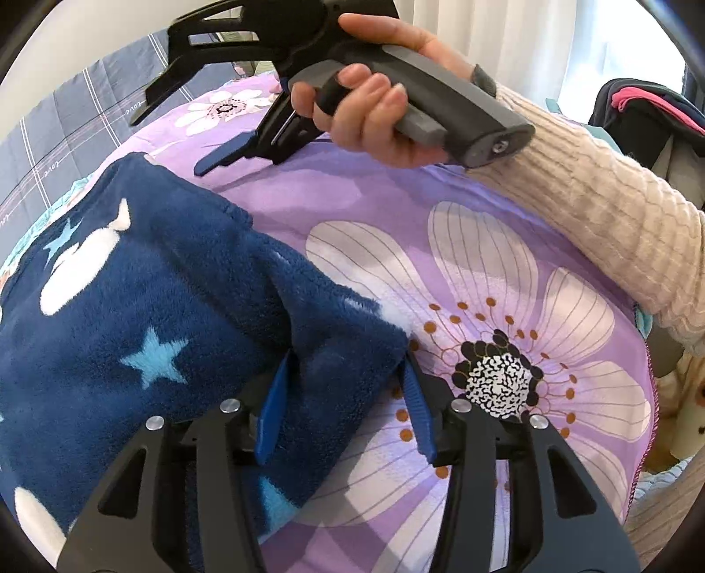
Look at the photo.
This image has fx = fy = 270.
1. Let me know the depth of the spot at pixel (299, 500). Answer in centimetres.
7.7 centimetres or so.
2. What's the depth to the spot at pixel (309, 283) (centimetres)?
It's 10.6 centimetres away.
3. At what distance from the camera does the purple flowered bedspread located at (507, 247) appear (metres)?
It's about 0.155 metres away.
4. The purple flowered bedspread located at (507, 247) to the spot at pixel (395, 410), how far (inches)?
About 4.9 inches apart.
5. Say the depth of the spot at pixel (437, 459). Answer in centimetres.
Estimated at 6.2 centimetres.
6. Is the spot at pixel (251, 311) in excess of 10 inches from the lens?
No
